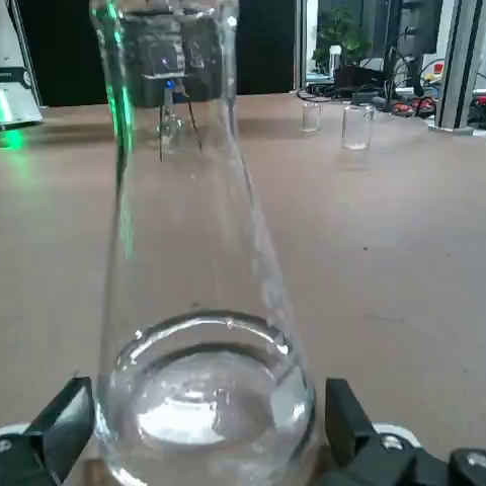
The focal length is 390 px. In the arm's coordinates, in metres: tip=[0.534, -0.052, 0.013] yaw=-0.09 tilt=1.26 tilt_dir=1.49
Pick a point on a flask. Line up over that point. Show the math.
Flask: pixel (198, 303)
Where the gripper would land: (213, 381)
Offset right in the picture ~ -0.010 m
Offset up in the picture ~ 0.050 m
Picture right, in the arm's axes = (cos(yaw), sin(yaw)) = (cos(-0.09), sin(-0.09)) = (0.996, -0.090)
Picture up, in the arm's axes = (-sin(yaw), cos(yaw)) = (0.090, 0.996)
Move = offset right * picture right + offset up * picture up = -0.010 * (0.996, -0.090) + 0.050 * (0.090, 0.996) = (-0.005, 0.051) m
Goal = tip + move = (0.534, -0.052) + (-0.005, 0.051) = (0.529, -0.001) m
Length of the move = sqrt((-0.005)**2 + 0.051**2) = 0.051 m
Lined up before the move (within 0.02 m)? 0.051 >= 0.02, so no
